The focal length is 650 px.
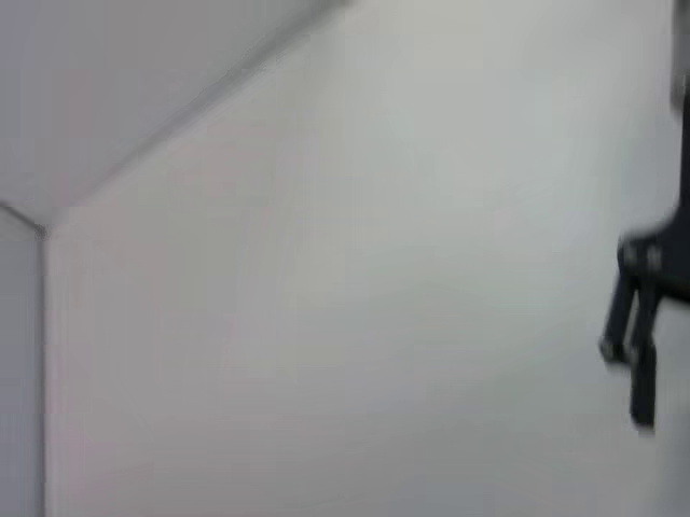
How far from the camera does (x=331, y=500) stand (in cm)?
39.2

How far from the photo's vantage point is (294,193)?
520 millimetres

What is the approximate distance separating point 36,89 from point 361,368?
392 mm

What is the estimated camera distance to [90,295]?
1.939 ft

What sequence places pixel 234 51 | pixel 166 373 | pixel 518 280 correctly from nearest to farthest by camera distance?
pixel 518 280 < pixel 166 373 < pixel 234 51

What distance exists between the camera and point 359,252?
464mm

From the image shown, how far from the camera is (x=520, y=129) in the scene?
0.442m

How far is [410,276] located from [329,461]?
128 mm

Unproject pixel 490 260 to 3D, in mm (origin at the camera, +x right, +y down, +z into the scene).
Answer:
(95, -1, 410)

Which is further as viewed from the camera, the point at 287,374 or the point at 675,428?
the point at 287,374

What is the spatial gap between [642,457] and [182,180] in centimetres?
43.3

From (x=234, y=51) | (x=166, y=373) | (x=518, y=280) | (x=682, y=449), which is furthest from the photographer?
(x=234, y=51)

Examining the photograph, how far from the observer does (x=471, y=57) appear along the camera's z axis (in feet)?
1.612

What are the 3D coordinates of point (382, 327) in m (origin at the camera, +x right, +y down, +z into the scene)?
(0.029, 0.044, 0.427)

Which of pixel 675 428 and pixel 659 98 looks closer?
pixel 675 428

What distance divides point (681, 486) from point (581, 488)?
0.148ft

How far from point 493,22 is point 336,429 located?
0.319 meters

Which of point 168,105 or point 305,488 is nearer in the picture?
point 305,488

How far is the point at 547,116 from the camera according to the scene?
0.436 meters

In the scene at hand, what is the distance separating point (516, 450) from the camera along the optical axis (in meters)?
0.353

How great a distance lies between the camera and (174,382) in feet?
1.626

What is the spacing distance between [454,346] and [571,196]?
0.381 feet

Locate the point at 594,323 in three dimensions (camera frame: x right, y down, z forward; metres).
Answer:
(0.141, 0.034, 0.363)
